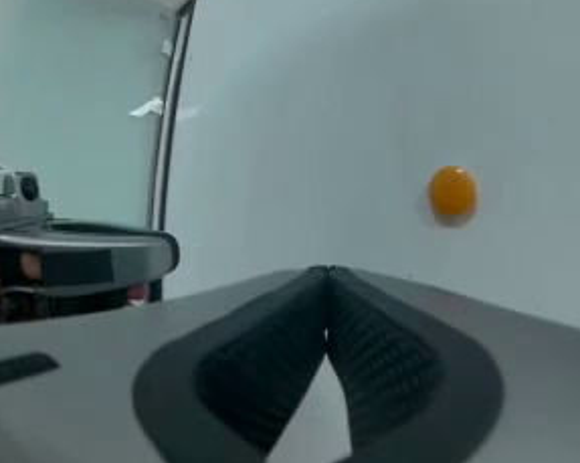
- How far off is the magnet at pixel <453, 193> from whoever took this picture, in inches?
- The magnet at pixel <453, 193> sits about 6.9 in away.
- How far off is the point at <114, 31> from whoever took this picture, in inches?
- The point at <114, 31> sits about 50.0 in away.
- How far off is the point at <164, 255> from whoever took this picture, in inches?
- The point at <164, 255> sits about 7.7 in away.
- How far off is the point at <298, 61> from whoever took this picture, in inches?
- The point at <298, 61> sits about 11.0 in away.
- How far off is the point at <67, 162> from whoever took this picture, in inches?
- The point at <67, 162> sits about 50.9 in away.
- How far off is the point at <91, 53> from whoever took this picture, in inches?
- The point at <91, 53> sits about 48.5 in away.
